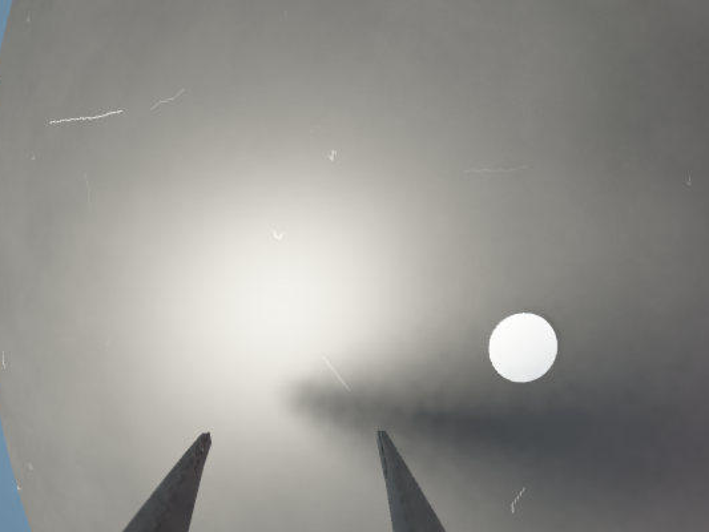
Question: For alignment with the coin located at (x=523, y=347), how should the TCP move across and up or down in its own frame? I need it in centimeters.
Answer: right: 8.0 / up: 3.0

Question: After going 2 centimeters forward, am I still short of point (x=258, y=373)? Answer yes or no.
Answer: yes

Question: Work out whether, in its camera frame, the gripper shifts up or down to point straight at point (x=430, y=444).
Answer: down

